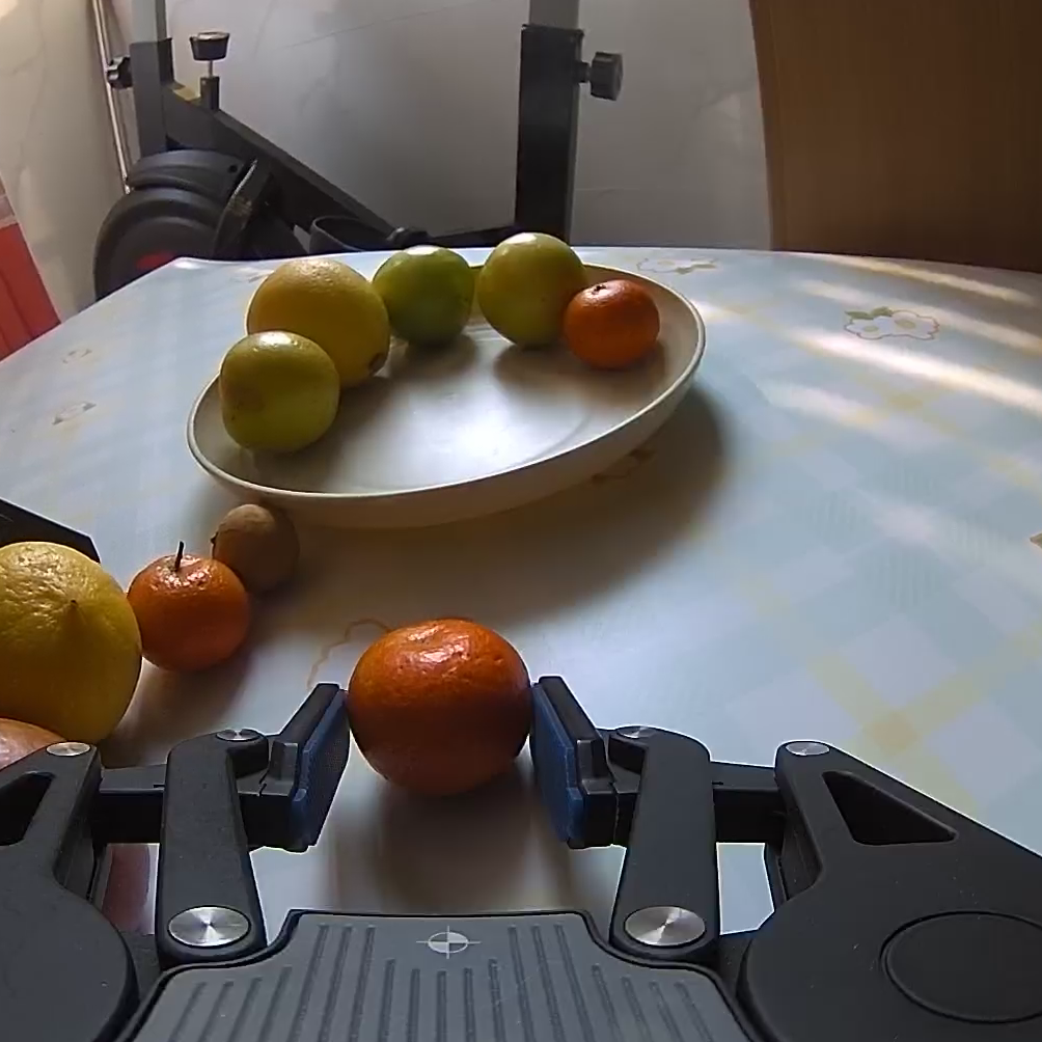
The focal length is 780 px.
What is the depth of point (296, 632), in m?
0.217
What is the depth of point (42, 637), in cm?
16.5
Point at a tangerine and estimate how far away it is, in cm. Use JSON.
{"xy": [441, 707], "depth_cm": 12.7}
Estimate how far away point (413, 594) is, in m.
0.220
